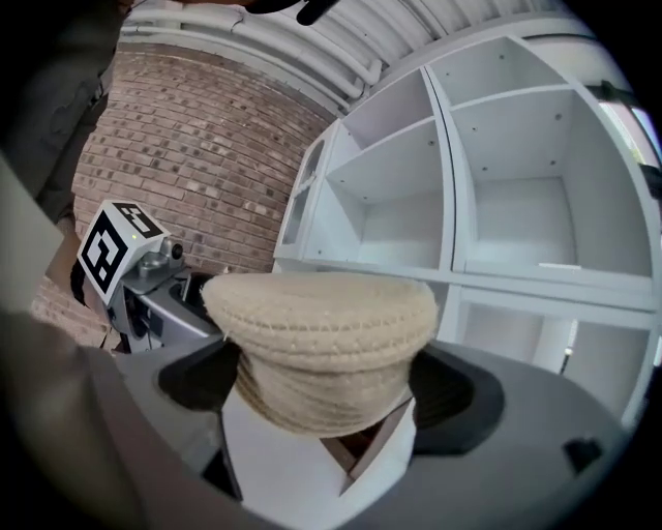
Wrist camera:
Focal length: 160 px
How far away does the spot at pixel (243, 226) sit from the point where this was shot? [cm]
74.5
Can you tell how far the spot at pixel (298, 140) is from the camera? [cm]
85.7
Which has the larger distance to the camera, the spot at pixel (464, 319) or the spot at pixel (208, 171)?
spot at pixel (208, 171)
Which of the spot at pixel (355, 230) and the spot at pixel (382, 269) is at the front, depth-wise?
spot at pixel (382, 269)
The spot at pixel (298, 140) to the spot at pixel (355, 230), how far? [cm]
78.0
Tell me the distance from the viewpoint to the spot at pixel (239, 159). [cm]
68.1
